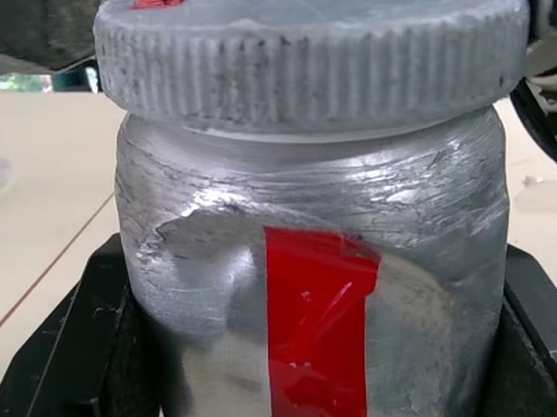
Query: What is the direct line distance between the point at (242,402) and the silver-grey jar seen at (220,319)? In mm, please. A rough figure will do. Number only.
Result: 12
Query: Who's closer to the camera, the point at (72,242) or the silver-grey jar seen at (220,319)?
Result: silver-grey jar seen at (220,319)
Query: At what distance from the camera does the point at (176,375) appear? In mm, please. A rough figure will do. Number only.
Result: 70
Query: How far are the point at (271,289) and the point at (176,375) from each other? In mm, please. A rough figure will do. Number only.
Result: 21
